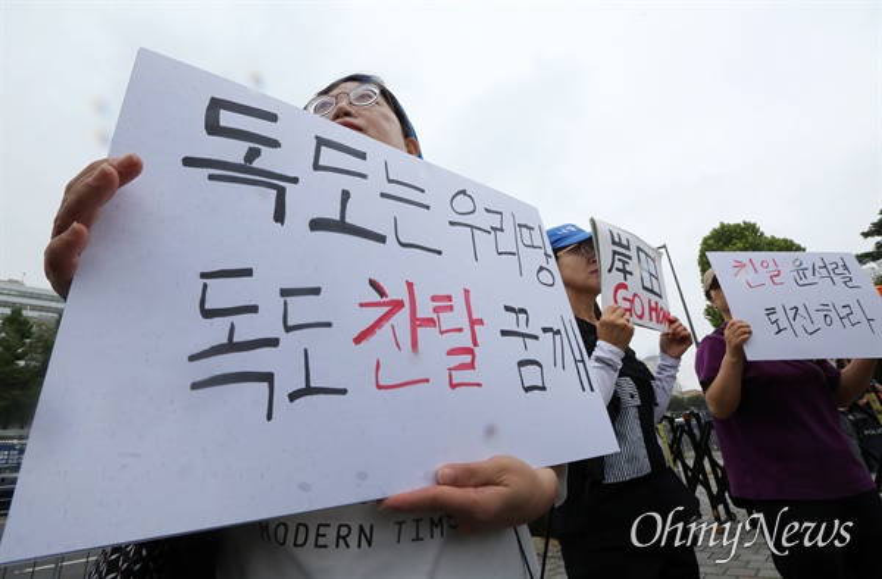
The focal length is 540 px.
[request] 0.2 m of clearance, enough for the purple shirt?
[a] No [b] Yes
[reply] [a]
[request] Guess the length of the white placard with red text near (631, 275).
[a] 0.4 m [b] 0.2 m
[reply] [a]
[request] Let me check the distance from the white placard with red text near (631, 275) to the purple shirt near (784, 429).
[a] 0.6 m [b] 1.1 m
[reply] [a]
